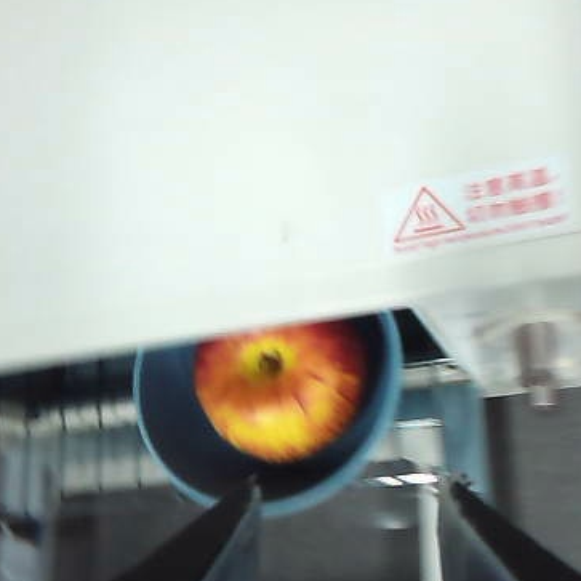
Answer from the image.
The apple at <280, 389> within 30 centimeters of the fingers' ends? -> yes
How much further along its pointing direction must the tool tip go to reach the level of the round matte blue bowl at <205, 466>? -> 0.155 meters in the pointing direction.
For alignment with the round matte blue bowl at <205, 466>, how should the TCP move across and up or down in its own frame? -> The sideways and vertical offset from the gripper's axis to the round matte blue bowl at <205, 466> is 0.063 meters to the left and 0.081 meters down.
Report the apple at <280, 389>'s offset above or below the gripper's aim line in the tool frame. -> For the arm to point straight at the apple at <280, 389>, its up/down shift in the gripper's frame is 0.040 meters down.
